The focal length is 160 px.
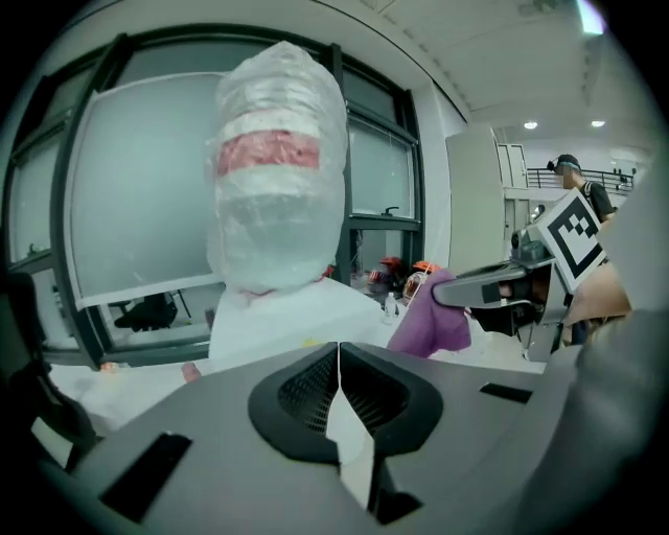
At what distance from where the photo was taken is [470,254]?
101.8 centimetres

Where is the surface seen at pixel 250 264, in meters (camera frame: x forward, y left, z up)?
(0.205, 0.120, 0.002)

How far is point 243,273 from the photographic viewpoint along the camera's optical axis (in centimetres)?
20.8

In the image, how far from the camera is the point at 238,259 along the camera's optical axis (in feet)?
0.652

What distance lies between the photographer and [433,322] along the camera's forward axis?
17.4 centimetres

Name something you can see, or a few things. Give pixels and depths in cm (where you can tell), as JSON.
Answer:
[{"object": "bottle", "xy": [277, 168], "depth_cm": 18.6}, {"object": "cloth", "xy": [430, 325], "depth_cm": 17.6}, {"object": "person", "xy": [580, 188]}]

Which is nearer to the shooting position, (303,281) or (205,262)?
(303,281)

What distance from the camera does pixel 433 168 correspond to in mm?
1144

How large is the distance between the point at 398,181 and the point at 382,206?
0.337m

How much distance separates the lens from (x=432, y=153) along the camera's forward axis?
1113 millimetres

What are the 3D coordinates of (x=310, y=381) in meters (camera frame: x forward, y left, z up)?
(0.073, 0.014, -0.062)

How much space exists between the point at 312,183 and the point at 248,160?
0.314 ft

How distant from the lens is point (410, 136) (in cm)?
110.4

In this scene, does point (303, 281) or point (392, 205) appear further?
point (392, 205)

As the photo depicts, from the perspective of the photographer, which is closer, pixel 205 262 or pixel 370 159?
pixel 205 262

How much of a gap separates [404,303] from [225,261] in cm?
128.8

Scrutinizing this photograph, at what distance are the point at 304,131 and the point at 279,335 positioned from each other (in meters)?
0.299

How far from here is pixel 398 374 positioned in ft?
0.206
